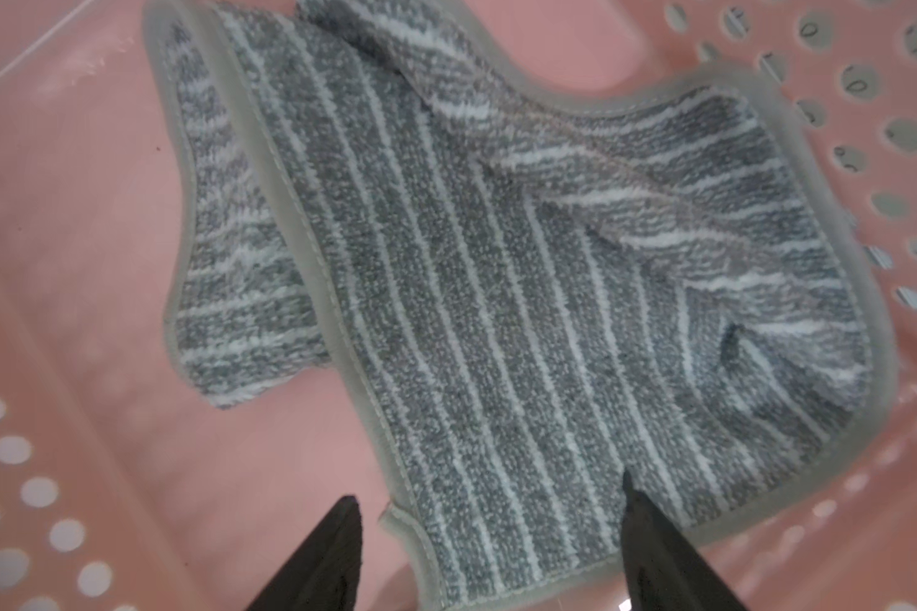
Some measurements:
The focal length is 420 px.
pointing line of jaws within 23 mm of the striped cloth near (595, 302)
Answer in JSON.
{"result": false}
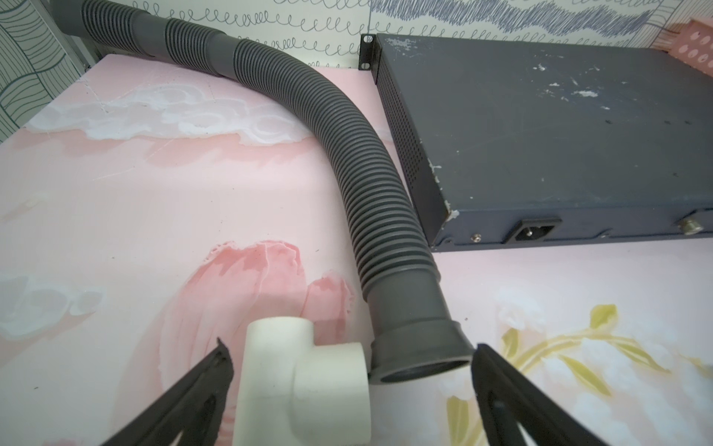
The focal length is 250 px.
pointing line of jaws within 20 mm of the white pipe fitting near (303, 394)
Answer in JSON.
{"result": false}
